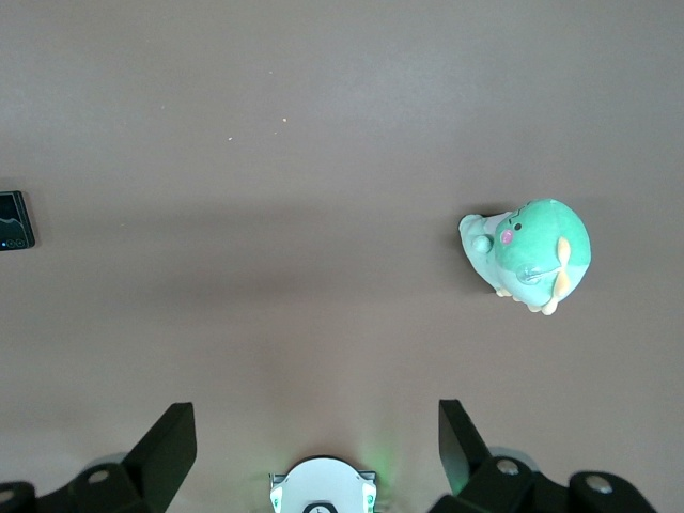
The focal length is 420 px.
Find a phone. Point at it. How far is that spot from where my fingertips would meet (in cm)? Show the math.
Where the fingertips would meet: at (317, 408), depth ≈ 16.4 cm
Phone: at (14, 220), depth ≈ 58.6 cm
Ahead = object depth - fingertip depth = 58.6 - 16.4 = 42.2 cm
Right of the fingertips ≈ -46.1 cm
Down from the fingertips ≈ -11.3 cm
Total distance = sqrt(ahead^2 + right^2 + down^2) = sqrt(42.2^2 + (-46.1)^2 + (-11.3)^2) = 63.5 cm
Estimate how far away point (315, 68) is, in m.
0.55
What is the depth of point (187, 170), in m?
0.58
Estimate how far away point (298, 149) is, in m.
0.58
